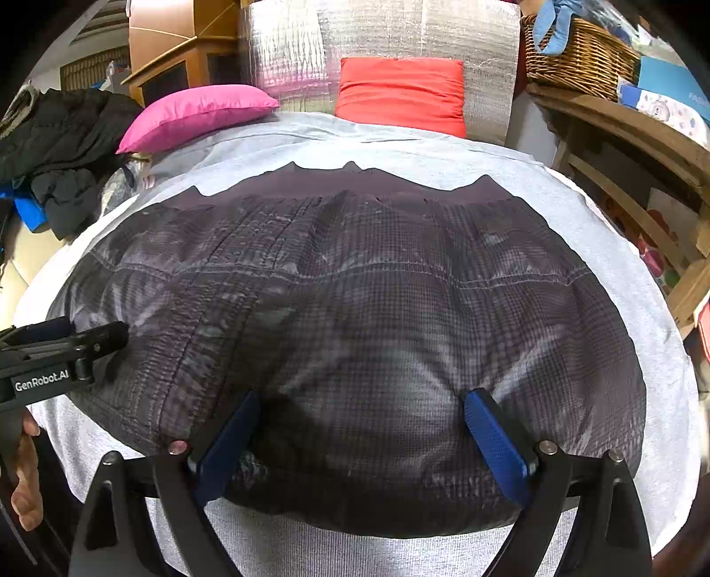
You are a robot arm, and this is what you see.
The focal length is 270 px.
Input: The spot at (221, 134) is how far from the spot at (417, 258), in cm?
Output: 63.8 cm.
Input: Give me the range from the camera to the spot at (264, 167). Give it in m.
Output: 0.440 m.
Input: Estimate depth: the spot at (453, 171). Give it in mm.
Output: 389 mm.
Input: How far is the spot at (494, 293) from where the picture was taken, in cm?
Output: 13.1 cm.
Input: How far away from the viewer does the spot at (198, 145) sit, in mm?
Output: 501 mm.
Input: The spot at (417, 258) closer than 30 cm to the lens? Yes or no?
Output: Yes.
